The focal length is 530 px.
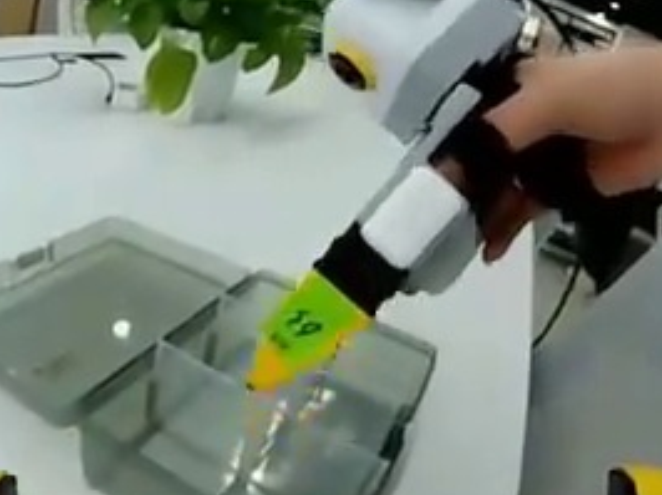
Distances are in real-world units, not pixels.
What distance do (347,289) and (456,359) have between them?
0.22 metres

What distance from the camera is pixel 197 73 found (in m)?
0.65

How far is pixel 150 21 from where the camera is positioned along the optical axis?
606 millimetres

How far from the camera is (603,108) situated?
17.6 centimetres

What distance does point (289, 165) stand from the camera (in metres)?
0.65

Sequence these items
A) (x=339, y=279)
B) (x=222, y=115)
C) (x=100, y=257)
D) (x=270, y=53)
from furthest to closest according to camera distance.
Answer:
(x=222, y=115)
(x=270, y=53)
(x=100, y=257)
(x=339, y=279)

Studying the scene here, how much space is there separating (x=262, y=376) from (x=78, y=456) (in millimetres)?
102

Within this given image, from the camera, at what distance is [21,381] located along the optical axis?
19.2 cm

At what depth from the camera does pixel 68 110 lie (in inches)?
24.06

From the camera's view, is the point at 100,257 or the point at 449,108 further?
the point at 100,257

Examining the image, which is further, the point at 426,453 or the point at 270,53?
the point at 270,53

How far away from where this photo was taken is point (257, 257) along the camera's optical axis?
416mm

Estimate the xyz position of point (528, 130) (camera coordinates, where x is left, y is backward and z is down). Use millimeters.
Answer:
(-71, -176, -42)

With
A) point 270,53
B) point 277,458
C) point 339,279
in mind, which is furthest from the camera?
point 270,53

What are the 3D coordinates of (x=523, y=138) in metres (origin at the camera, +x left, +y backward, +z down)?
(-0.069, -0.176, -0.039)

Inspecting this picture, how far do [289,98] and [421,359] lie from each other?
0.86m

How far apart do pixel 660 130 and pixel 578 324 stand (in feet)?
0.81

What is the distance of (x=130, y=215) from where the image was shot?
0.41m

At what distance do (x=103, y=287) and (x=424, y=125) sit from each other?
197 millimetres

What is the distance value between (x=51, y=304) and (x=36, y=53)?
877mm

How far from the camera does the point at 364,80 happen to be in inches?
8.36

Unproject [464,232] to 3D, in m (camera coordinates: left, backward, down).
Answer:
(-0.049, -0.188, -0.005)

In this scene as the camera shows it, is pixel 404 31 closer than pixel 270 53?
Yes
